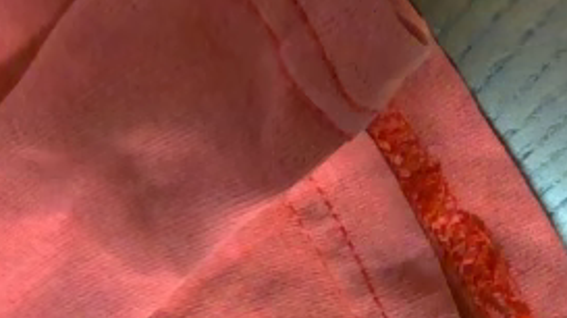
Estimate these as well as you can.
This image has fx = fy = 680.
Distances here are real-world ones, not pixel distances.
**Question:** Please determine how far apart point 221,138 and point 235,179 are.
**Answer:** 0.007 metres

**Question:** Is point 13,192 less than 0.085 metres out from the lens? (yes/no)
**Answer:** no

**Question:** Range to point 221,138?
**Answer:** 0.105 metres

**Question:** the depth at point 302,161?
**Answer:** 0.103 metres

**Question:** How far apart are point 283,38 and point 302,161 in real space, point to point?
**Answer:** 0.019 metres

